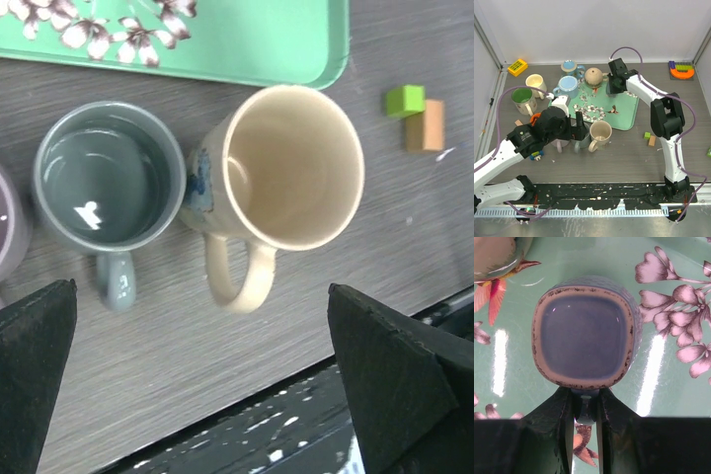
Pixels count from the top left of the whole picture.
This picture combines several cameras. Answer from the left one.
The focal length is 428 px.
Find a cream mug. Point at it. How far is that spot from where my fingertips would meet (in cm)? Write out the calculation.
Where the fingertips would meet: at (200, 290), depth ≈ 14.9 cm
Cream mug: at (293, 167), depth ≈ 30.6 cm
Forward = object depth − fingertip depth = 30.6 − 14.9 = 15.7 cm
Right of the fingertips ≈ 6.4 cm
Down from the fingertips ≈ -7.0 cm
Total distance = √(forward² + right² + down²) = √(15.7² + 6.4² + (-7.0)²) = 18.3 cm
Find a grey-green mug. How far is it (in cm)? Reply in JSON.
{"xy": [108, 186], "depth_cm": 33.5}
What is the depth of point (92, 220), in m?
0.33
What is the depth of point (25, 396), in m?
0.11
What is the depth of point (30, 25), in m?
0.31
